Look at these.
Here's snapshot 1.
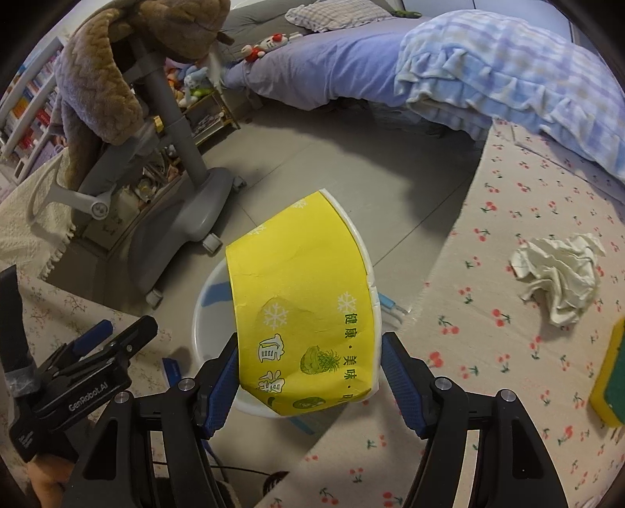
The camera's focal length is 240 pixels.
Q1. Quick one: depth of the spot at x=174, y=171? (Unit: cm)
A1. 120.9 centimeters

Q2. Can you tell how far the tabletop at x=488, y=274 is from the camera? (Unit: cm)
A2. 16.0 centimeters

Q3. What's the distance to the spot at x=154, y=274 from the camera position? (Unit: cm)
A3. 73.0 centimeters

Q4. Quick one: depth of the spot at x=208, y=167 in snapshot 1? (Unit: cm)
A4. 114.6 centimeters

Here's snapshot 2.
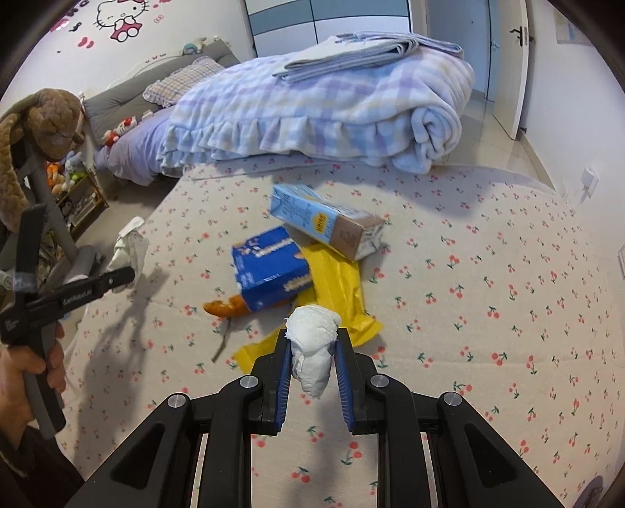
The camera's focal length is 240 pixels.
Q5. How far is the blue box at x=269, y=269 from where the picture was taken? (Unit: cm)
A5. 18.9 centimeters

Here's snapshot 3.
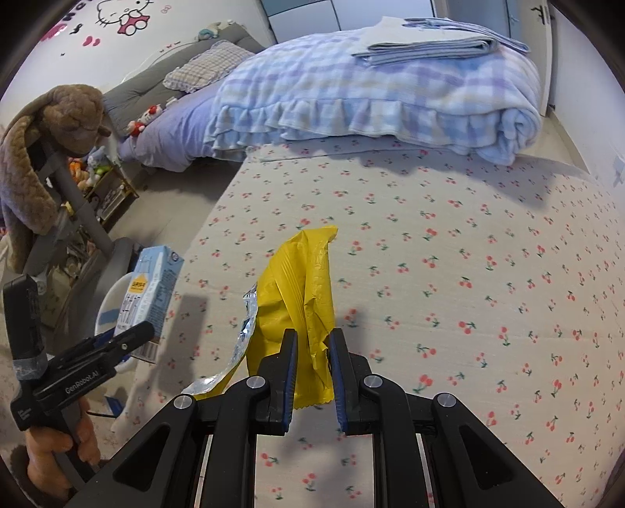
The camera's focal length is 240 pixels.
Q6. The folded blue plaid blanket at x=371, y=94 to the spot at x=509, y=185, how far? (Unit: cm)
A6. 23.7 centimeters

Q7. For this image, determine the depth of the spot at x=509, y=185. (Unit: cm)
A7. 24.6 centimeters

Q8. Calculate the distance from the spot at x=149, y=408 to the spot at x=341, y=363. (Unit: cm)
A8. 28.7 centimeters

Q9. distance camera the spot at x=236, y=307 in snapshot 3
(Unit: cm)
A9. 25.9 centimeters

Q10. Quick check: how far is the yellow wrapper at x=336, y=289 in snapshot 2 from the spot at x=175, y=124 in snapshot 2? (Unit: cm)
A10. 52.8 centimeters

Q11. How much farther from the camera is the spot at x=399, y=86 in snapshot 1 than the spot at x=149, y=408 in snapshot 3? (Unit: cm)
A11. 13.0 centimeters

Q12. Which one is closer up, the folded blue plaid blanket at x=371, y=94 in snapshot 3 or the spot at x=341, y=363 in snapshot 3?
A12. the spot at x=341, y=363 in snapshot 3

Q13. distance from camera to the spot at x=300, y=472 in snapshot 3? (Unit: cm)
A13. 15.7 centimeters

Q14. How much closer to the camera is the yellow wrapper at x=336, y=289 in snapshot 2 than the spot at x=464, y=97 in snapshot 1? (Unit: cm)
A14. 4.3 centimeters

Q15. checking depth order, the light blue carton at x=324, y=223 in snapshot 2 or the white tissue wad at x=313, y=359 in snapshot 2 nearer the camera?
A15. the white tissue wad

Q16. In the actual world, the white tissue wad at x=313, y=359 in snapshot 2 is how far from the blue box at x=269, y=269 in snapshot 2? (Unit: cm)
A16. 10.4 centimeters

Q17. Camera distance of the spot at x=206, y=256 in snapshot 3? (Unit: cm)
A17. 31.3 centimeters

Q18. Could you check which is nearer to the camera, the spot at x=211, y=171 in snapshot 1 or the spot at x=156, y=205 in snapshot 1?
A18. the spot at x=211, y=171 in snapshot 1

